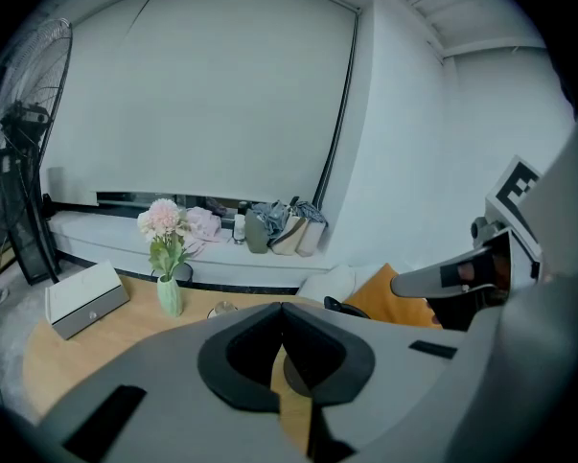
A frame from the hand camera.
Between the point at 397,243 and the point at 319,229, which is nearer the lens?

The point at 319,229

what depth is the point at 247,290 at
A rough figure will do.

0.88 meters

What depth would a depth sensor at the camera report for the point at 319,259? A rough figure will do.

0.90 meters

The point at 404,250 and the point at 325,143: which one is nearer to the camera?

The point at 325,143

Depth estimate for the point at 347,278, please. A rough figure will do.

0.86 meters

How much is the distance from the point at 247,290 to the point at 319,229? A rough figure will do.

0.60 meters

